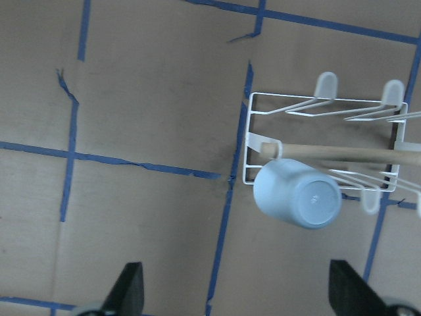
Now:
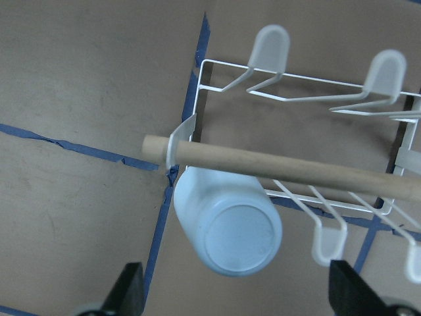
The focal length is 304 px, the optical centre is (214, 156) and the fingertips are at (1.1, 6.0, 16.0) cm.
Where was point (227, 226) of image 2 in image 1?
[309, 195]
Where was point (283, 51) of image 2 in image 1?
[334, 86]
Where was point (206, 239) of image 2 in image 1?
[297, 205]
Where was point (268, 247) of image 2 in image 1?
[334, 207]
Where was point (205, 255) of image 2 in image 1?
[298, 215]
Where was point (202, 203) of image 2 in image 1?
[290, 183]
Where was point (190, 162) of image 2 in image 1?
[290, 156]
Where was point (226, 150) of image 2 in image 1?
[311, 146]
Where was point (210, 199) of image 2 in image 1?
[295, 180]
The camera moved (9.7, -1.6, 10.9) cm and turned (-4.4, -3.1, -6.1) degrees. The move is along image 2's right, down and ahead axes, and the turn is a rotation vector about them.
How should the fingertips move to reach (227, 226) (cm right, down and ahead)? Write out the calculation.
Match in image 1: (309, 195)
Lens distortion: small
With the camera's turn undone = (309, 195) rotated by (4.4, 3.1, 6.1) degrees = (323, 183)
Disparity in x = 323 - 227 = 96 px
Pixels from centre = 323 - 214 = 109 px
Depth = (focal length * move right - pixels from centre * move ahead) / disparity = (304 * 9.7 - 109 * 10.9) / 96 = (2948.8 - 1188.1) / 96 = 1760.7 / 96 = 18.3 cm
Right of the camera = (x - centre x) * depth / focal length = (227 - 214) * 18.3 / 304 = 0.8 cm
Down from the camera = (y - centre y) * depth / focal length = (226 - 156) * 18.3 / 304 = 4.2 cm
From the fingertips = (right, down, depth) - fingertips = (0.8, 4.2, 18.3) - (1.1, 6.0, 16.0) = (-0.3, -1.8, 2.3) cm
If I closed now, would that point be between the fingertips? no
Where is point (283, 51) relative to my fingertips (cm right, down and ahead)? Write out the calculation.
Match in image 1: (334, 86)
Lens distortion: small
With the camera's turn undone = (334, 86) rotated by (4.4, 3.1, 6.1) degrees = (364, 74)
Disparity in x = 364 - 283 = 81 px
Pixels from centre = 364 - 214 = 150 px
Depth = (focal length * move right - pixels from centre * move ahead) / disparity = (304 * 9.7 - 150 * 10.9) / 81 = (2948.8 - 1635) / 81 = 1313.8 / 81 = 16.2 cm
Right of the camera = (x - centre x) * depth / focal length = (283 - 214) * 16.2 / 304 = 3.7 cm
Down from the camera = (y - centre y) * depth / focal length = (51 - 156) * 16.2 / 304 = -5.6 cm
From the fingertips = (right, down, depth) - fingertips = (3.7, -5.6, 16.2) - (1.1, 6.0, 16.0) = (2.6, -11.6, 0.2) cm
If I closed now, would that point be between the fingertips? no
